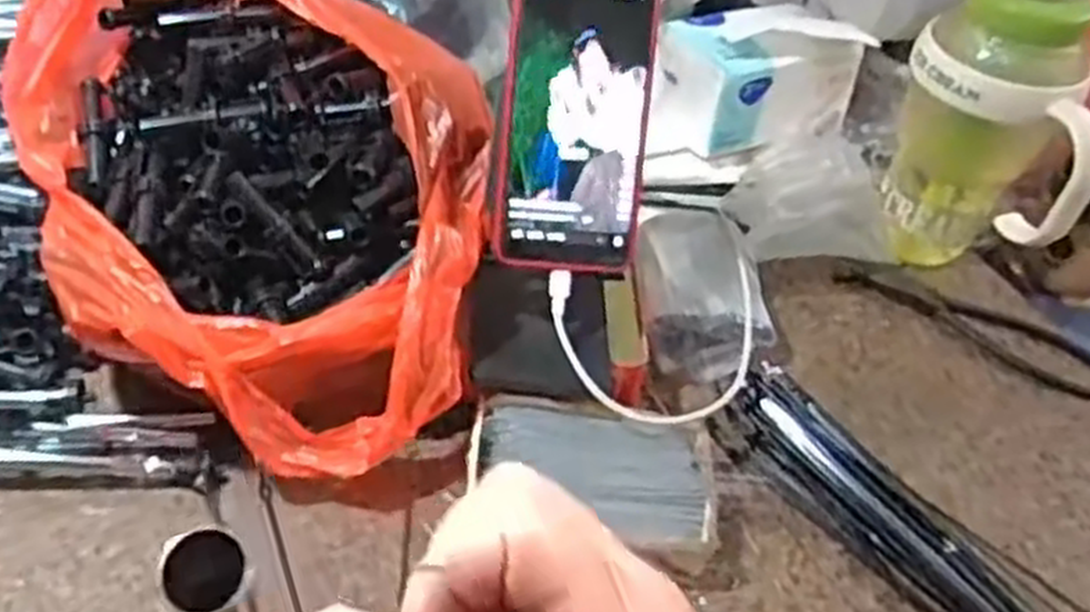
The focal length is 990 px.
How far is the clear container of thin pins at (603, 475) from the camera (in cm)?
53.8
